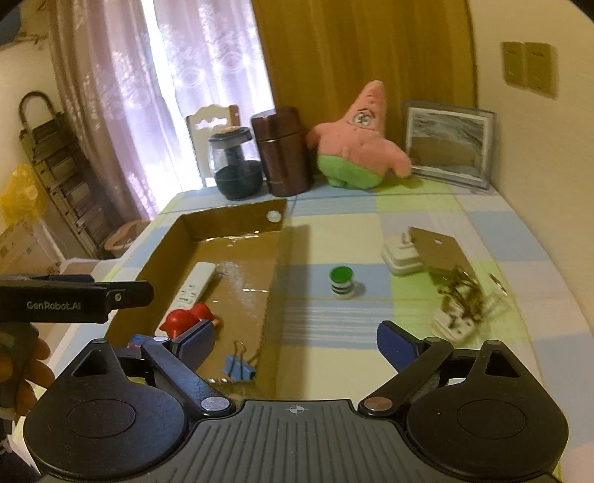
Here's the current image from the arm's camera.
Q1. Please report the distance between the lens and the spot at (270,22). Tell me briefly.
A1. About 462mm from the camera.

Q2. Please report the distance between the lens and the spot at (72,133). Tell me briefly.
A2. About 1550mm from the camera.

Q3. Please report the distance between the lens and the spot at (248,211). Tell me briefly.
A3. About 494mm from the camera.

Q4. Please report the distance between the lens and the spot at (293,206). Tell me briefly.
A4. About 586mm from the camera.

